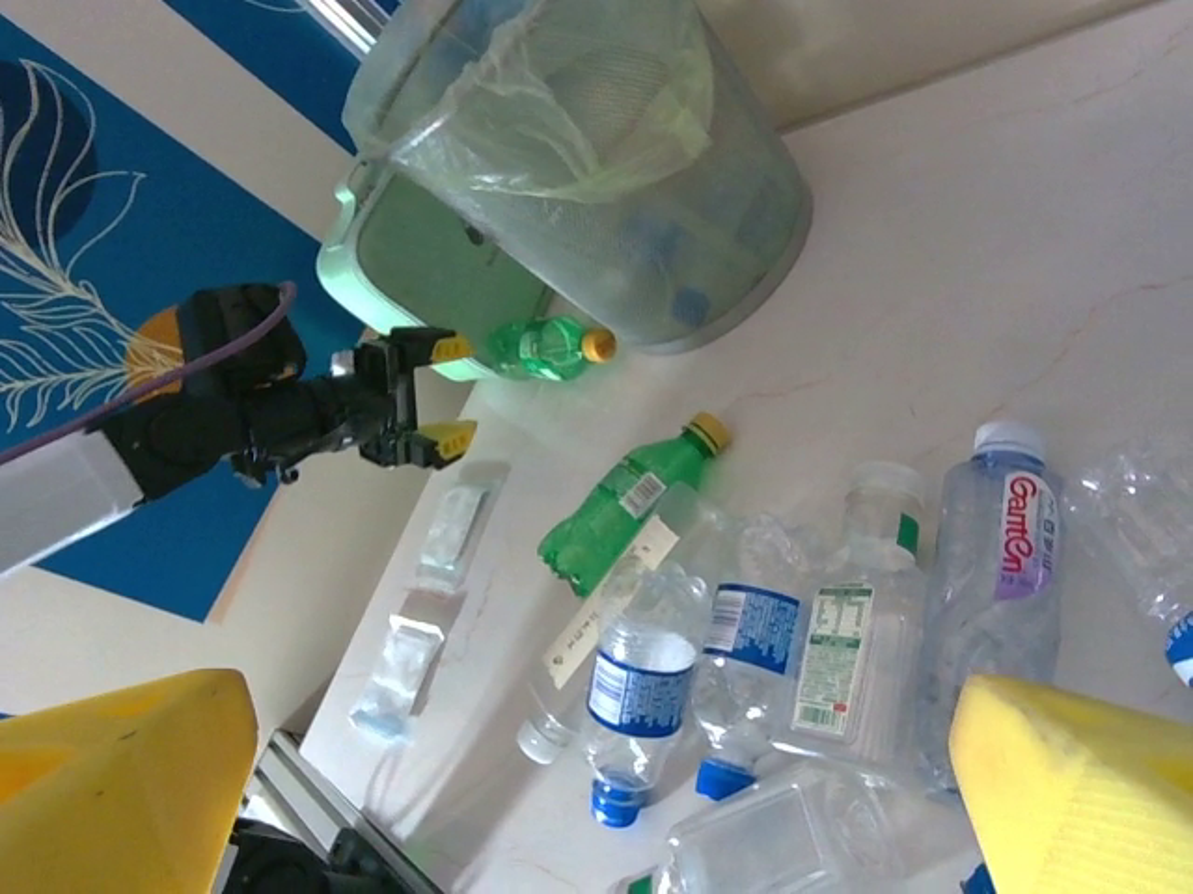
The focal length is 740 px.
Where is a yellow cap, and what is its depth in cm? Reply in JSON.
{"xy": [711, 429], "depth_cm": 53.4}
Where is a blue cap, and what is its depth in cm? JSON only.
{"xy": [718, 781], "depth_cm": 38.2}
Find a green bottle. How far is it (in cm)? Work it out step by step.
Pixel: (582, 548)
Edges: (556, 574), (717, 419)
Size in pixels = sqrt((717 - 556)^2 + (574 - 419)^2) = 223 px
Real size: about 16.1 cm
Distance = focal length * real size / size in pixels = 740 * 16.1 / 223 = 53.4 cm
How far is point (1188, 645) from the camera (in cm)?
26.5
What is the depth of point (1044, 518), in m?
0.33
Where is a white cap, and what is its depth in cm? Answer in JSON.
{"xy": [1009, 436], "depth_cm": 36.1}
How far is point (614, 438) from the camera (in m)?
0.64
